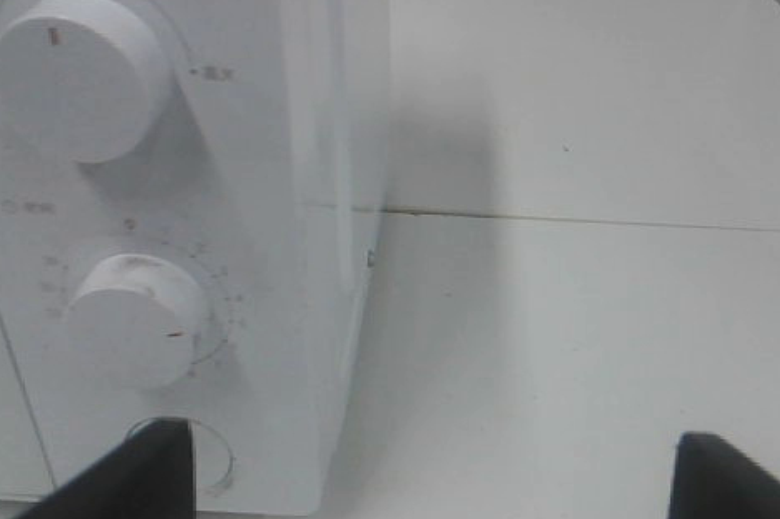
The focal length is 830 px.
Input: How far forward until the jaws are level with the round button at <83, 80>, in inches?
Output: Approximately 4 in.
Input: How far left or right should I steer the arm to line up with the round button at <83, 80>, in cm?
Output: 8 cm left.
